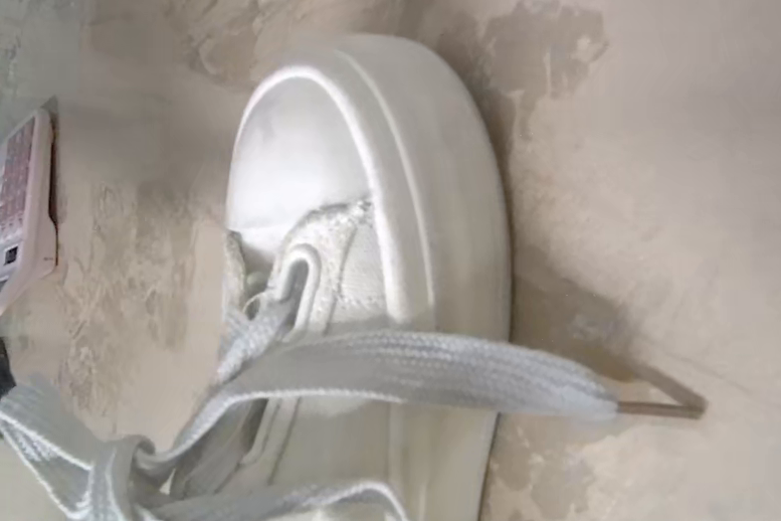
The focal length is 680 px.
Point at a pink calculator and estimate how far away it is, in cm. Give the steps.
Position in the image: (22, 212)
Opposite edges: (3, 314), (46, 104)
Apparent span = √((46 - 3)² + (314 - 104)²) = 214 px
Real span ≈ 14.3 cm
Distance = focal length × real span / apparent span = 680 × 14.3 / 214 = 45.4 cm
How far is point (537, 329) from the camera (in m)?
0.184
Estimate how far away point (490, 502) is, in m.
0.195
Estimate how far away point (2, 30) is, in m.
0.601
